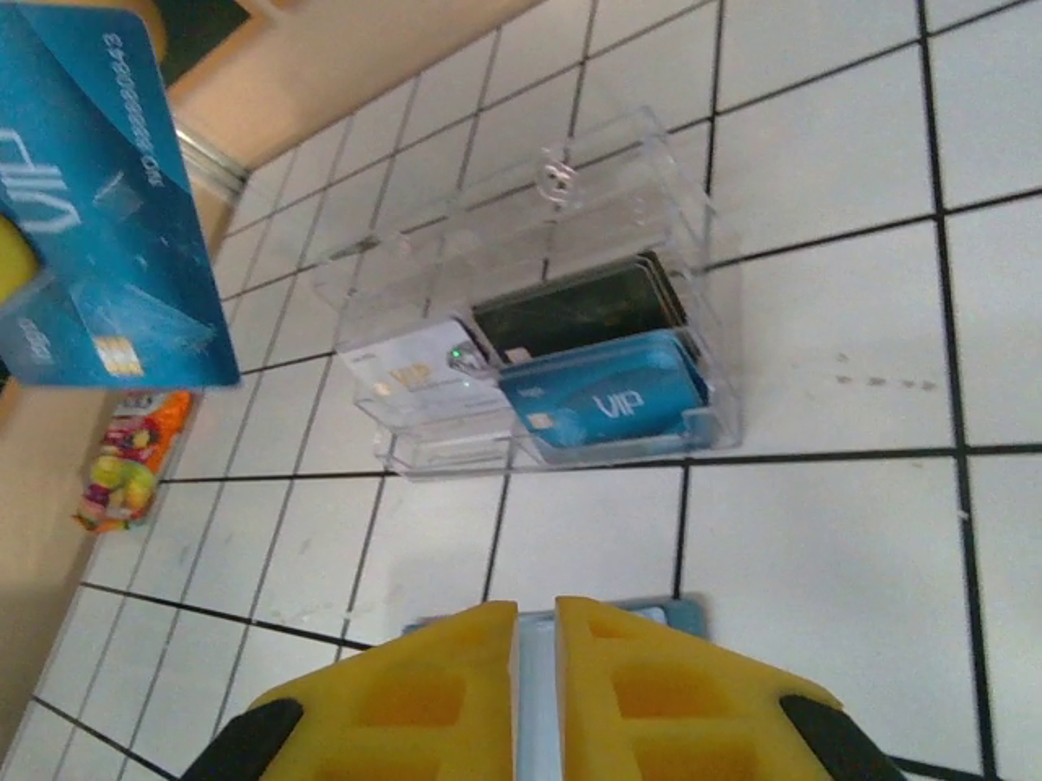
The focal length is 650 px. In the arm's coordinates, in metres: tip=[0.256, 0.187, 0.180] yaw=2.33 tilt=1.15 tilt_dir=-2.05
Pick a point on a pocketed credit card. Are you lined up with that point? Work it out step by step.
Pocketed credit card: pixel (624, 389)
Where the gripper would land if lowered straight down: (843, 728)
Error right in the picture ≈ -0.043 m
Error up in the picture ≈ 0.128 m
Picture right, in the arm's axes = (cos(yaw), sin(yaw)) = (cos(2.33), sin(2.33)) = (-0.688, 0.725)
Picture up, in the arm's axes = (-sin(yaw), cos(yaw)) = (-0.725, -0.688)
Move = error right * picture right + error up * picture up = -0.043 * (-0.688, 0.725) + 0.128 * (-0.725, -0.688) = (-0.063, -0.119) m
Goal = tip + move = (0.256, 0.187) + (-0.063, -0.119) = (0.193, 0.068) m
Distance to move = sqrt((-0.063)^2 + (-0.119)^2) = 0.135 m
Lined up (within 0.02 m)? 0.135 >= 0.02, so no
